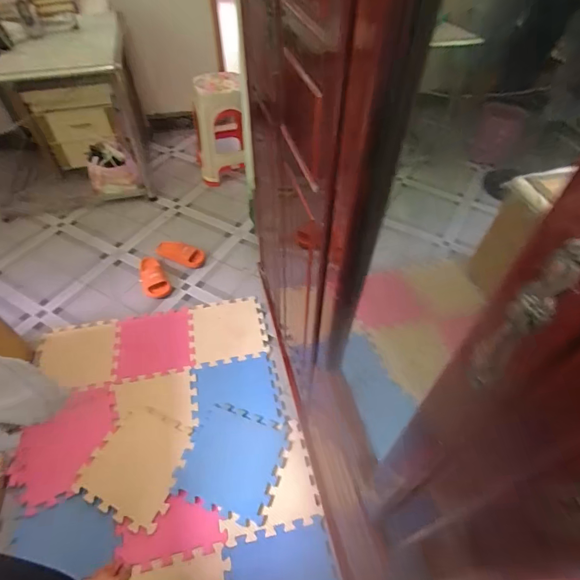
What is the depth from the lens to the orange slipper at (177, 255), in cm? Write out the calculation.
Edges: (158, 245), (205, 262)
Real size across the view: about 22.0 cm
Size in pixels = sqrt((205 - 158)^2 + (262 - 245)^2) = 50 px
Focal length: about 370 px
Distance from the camera = focal length * real size / size in pixels = 370 * 22.0 / 50 = 162.8 cm
